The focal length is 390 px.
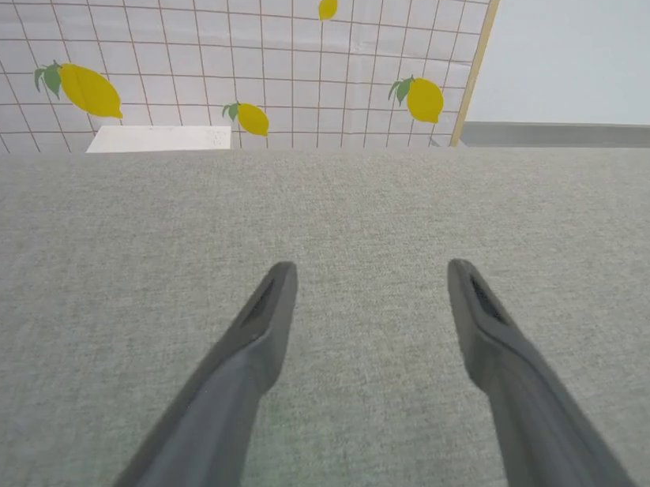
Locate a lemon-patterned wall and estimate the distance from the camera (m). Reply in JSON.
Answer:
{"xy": [173, 63], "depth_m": 0.603}

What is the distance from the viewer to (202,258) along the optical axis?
0.18 metres

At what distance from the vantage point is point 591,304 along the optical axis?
0.16 m

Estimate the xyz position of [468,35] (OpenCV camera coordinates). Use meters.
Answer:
(0.237, -0.345, 0.627)

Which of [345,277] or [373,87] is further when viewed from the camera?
[373,87]

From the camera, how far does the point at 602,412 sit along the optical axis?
12.0 centimetres

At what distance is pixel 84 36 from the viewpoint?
1.845 feet

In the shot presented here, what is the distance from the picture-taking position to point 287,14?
579mm

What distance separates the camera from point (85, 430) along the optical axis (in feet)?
0.39

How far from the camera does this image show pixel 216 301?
0.525 ft

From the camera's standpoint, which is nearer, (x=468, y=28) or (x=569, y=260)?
(x=569, y=260)

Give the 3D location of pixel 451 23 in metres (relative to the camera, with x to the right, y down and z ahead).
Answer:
(0.203, -0.356, 0.613)

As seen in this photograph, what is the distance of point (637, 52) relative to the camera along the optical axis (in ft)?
2.73

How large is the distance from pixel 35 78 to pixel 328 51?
1.401 feet

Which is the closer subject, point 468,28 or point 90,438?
point 90,438

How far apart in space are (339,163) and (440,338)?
149 millimetres

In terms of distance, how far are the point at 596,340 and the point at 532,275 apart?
0.127 ft

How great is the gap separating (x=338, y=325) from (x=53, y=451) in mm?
93
